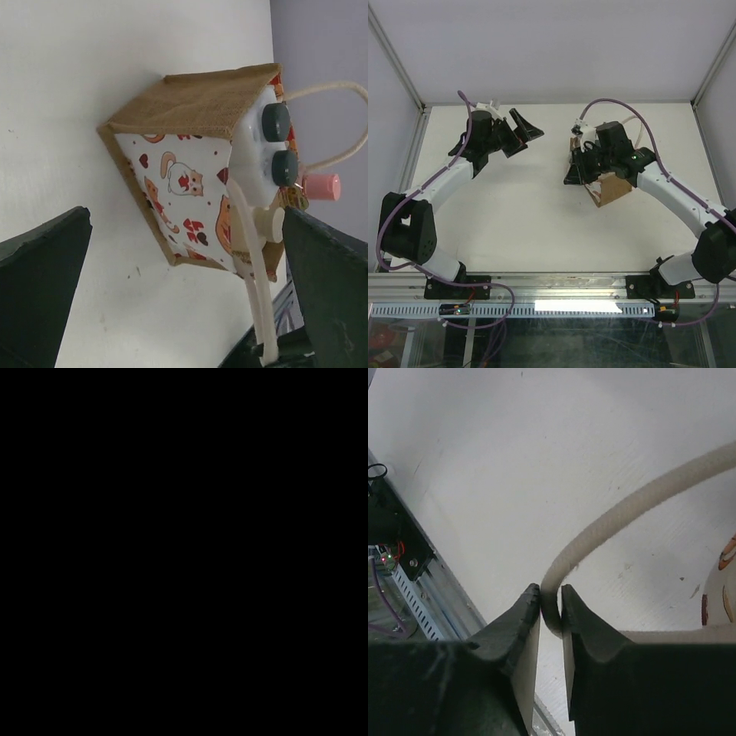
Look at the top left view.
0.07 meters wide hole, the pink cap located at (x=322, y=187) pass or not Yes.
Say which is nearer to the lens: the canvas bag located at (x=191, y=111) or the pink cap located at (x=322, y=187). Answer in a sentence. Of the canvas bag located at (x=191, y=111) and the pink cap located at (x=322, y=187), the shallower in depth is the canvas bag.
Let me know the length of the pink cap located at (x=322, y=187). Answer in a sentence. In the real world, the longest dimension of the pink cap located at (x=322, y=187) is about 0.041 meters.
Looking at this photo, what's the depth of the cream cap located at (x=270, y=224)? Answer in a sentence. Relative to the camera, the cream cap located at (x=270, y=224) sits at a depth of 0.346 meters.
